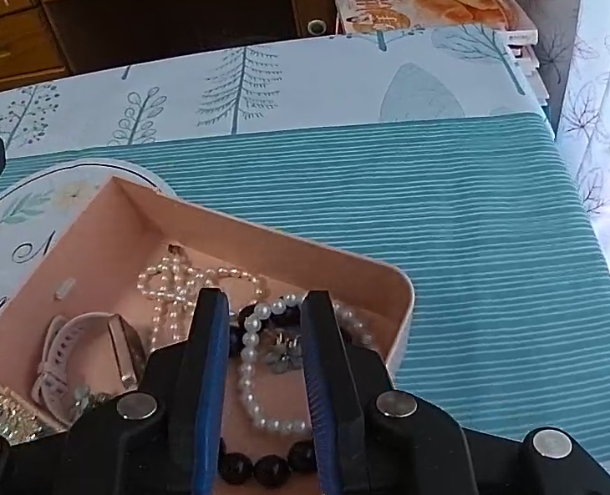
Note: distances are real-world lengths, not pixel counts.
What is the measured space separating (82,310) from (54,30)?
2.809 feet

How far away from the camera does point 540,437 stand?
0.074 meters

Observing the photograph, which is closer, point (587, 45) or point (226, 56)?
point (226, 56)

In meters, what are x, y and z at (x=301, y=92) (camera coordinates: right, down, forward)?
(-0.002, -0.111, 0.358)

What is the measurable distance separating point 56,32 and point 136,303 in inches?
34.01

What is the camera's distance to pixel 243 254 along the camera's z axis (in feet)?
0.826

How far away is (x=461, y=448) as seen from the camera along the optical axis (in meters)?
0.073

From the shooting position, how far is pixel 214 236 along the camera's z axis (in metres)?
0.253

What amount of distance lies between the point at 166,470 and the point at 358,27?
0.588 m

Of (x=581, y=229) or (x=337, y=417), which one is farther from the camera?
(x=581, y=229)

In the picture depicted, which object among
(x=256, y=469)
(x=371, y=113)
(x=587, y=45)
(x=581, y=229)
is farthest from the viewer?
(x=587, y=45)

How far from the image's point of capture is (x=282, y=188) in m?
0.303

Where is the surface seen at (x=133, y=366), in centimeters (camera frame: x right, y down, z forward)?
(-8.0, 5.9, 23.1)

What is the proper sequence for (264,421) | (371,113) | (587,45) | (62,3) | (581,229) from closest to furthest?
1. (264,421)
2. (581,229)
3. (371,113)
4. (587,45)
5. (62,3)

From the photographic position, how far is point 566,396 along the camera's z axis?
0.206m

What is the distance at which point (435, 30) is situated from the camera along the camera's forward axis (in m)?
0.385

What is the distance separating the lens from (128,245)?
28.2 cm

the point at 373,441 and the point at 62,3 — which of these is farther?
the point at 62,3

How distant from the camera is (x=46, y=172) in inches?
13.52

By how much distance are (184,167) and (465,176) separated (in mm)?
178

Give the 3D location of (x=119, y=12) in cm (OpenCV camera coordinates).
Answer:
(-34.4, -43.6, 84.3)

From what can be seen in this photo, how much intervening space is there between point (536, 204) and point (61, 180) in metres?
0.313

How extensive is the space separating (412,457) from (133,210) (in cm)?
23.7
